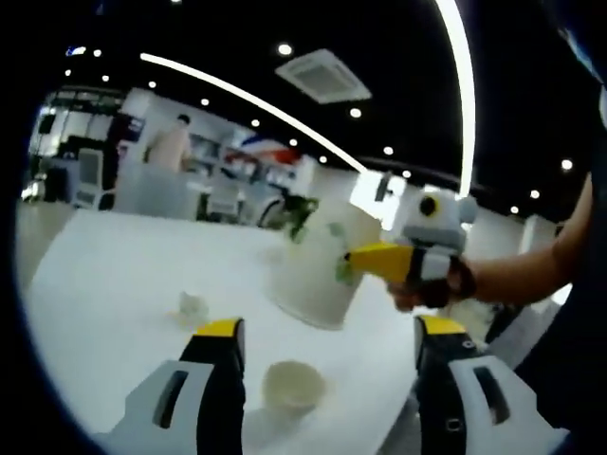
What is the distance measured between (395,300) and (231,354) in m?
0.212

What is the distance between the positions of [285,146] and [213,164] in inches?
93.92

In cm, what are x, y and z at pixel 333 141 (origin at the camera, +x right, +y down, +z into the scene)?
(24.3, -250.9, 513.0)

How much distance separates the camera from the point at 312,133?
4174mm

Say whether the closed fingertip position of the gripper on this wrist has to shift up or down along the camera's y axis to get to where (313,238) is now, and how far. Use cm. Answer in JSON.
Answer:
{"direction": "up", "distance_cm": 4.7}

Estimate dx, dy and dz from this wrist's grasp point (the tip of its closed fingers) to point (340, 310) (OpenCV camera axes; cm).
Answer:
(1.4, 0.1, 0.5)

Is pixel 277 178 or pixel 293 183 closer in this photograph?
pixel 277 178

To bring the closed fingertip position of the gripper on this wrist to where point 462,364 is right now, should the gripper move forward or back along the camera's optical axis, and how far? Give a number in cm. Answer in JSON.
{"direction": "back", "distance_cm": 7.2}

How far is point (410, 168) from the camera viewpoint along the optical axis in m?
4.562

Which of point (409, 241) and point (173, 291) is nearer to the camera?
point (409, 241)

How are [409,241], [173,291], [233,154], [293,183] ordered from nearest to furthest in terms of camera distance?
1. [409,241]
2. [173,291]
3. [233,154]
4. [293,183]

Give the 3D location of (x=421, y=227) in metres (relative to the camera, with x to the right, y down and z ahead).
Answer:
(0.110, -0.006, 0.212)

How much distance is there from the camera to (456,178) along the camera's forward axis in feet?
12.760

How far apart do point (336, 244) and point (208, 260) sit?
646mm

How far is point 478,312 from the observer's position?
2946mm

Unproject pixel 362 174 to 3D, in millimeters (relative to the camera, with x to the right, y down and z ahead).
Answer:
(1228, -1877, 6220)

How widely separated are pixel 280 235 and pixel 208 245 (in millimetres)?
657

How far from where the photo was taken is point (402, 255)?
0.130 m

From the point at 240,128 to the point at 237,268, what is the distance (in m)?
5.243

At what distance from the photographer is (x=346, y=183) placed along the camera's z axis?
6461 mm

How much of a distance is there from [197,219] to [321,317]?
2.971 m

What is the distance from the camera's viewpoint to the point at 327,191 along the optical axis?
6819mm

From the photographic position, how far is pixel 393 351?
0.449 meters

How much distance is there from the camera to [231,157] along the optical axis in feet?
15.166

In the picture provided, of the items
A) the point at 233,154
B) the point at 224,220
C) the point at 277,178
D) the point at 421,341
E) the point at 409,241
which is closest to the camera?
the point at 421,341

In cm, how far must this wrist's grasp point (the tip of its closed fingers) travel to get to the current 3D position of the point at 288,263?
3.8

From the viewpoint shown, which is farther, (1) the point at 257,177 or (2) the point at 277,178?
(2) the point at 277,178
